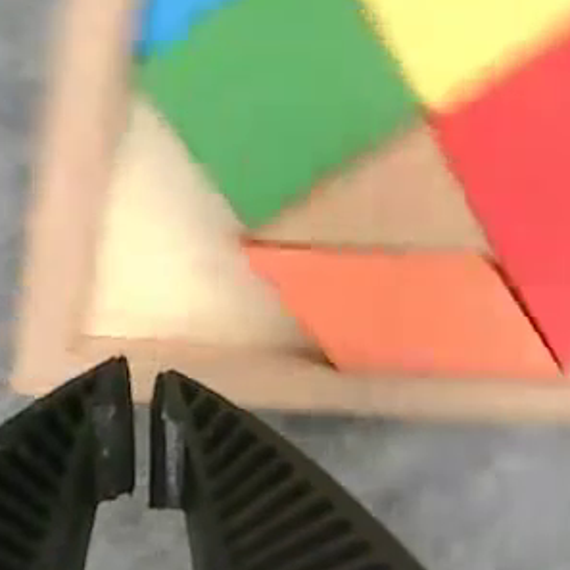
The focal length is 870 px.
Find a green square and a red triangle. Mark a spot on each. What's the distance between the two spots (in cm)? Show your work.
Green square: at (279, 91), depth ≈ 15.0 cm
Red triangle: at (553, 144), depth ≈ 16.7 cm
Offset across the image ≈ 5.5 cm
Depth offset = 16.7 − 15.0 = 1.7 cm
Straight-line distance = √(offset across the image² + depth offset²) = √(5.5² + 1.7²) = 5.8 cm
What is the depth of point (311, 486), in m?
0.102
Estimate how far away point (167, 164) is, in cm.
15.8
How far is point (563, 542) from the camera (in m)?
0.227
